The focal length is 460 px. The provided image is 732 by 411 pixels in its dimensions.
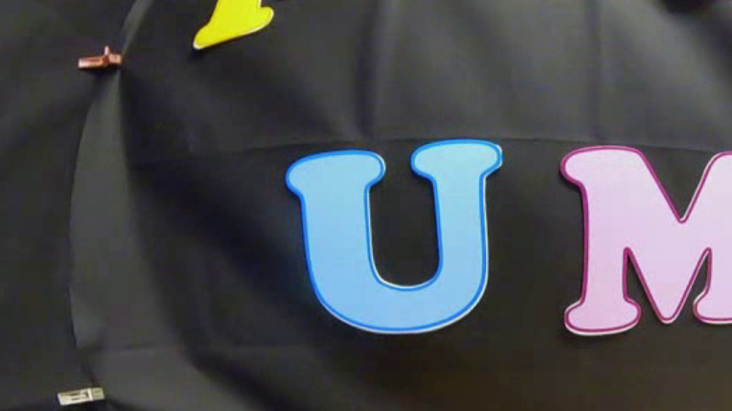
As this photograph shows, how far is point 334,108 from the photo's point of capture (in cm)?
73.7

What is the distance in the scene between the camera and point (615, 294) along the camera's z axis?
1.843 ft

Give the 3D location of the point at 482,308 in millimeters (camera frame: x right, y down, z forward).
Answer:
(171, 174, 634)

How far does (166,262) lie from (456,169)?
575 mm

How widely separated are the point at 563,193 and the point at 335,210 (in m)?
0.347

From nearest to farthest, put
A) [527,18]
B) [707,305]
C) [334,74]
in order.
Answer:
1. [707,305]
2. [527,18]
3. [334,74]

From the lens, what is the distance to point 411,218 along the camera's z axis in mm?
668

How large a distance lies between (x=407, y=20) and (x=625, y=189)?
0.486 meters

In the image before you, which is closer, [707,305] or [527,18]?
[707,305]

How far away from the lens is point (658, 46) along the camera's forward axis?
0.576 m

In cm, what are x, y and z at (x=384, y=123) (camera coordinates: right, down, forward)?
(2.3, -14.6, 70.3)

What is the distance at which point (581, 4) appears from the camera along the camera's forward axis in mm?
628

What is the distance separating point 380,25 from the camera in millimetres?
734

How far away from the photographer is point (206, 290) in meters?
0.778

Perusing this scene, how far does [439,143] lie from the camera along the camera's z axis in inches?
26.30

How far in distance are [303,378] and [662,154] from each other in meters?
0.722

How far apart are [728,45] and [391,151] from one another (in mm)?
598

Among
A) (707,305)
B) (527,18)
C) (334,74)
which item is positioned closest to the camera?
(707,305)

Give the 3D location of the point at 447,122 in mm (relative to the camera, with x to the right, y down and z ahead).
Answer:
(117, -145, 670)

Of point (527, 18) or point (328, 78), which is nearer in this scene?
point (527, 18)

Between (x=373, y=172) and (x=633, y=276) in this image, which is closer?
(x=633, y=276)

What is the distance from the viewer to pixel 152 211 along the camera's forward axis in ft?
2.772

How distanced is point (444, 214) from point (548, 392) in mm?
359
